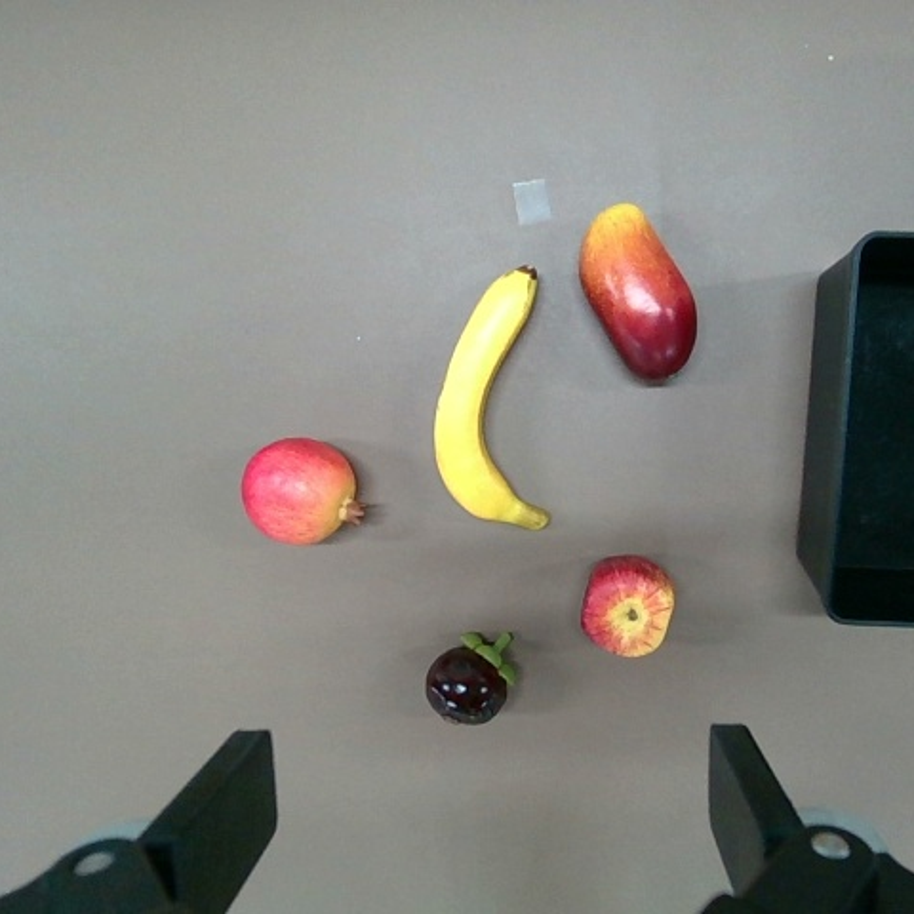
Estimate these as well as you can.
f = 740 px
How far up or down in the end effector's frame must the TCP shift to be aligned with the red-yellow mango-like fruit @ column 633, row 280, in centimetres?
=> You'd move 15.4 centimetres up.
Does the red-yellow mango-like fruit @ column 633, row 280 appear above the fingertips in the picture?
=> Yes.
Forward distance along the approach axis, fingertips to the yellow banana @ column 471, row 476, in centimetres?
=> Around 36.9 centimetres to go.
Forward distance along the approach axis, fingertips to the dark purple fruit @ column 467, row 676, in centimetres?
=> Around 35.9 centimetres to go.
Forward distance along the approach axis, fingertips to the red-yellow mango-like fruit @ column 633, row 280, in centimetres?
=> Around 33.4 centimetres to go.
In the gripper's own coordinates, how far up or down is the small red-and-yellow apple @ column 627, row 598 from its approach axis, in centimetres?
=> You'd move 5.9 centimetres down.
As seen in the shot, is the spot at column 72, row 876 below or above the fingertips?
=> The spot at column 72, row 876 appears below the fingertips in the shot.
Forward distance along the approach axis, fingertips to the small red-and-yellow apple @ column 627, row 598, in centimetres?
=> Around 33.8 centimetres to go.
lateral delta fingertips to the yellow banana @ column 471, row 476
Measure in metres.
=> 0.042 metres to the left, approximately.
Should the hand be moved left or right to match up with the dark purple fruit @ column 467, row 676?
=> Going by the photo, left.
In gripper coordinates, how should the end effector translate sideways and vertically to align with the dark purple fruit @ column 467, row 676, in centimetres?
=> Go 4.5 centimetres to the left and 12.3 centimetres down.
